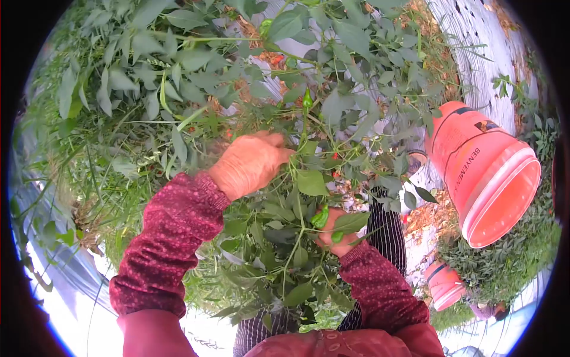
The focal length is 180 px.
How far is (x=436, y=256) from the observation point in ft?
3.224

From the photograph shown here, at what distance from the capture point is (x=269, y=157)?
23.9 cm

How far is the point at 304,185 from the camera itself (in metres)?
0.219

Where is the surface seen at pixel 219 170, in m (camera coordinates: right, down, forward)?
(-0.087, -0.012, 0.225)

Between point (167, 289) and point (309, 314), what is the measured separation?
0.354 meters

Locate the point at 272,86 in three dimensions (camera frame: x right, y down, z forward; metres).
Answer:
(-0.044, -0.268, 0.480)

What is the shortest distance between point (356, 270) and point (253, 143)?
0.252 meters

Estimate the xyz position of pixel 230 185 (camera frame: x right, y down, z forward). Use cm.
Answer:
(-7.1, 0.6, 22.1)

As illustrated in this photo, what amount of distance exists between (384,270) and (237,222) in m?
0.286

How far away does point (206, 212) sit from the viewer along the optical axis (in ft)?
0.651

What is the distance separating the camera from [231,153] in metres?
0.238

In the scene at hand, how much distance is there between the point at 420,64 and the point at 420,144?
0.866 ft

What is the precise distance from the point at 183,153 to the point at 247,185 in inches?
3.87

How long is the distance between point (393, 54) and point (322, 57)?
0.448 ft

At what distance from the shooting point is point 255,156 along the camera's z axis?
23.6cm

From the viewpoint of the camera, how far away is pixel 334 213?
0.328 metres

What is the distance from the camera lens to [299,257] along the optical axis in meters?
0.308

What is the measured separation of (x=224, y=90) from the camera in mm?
231
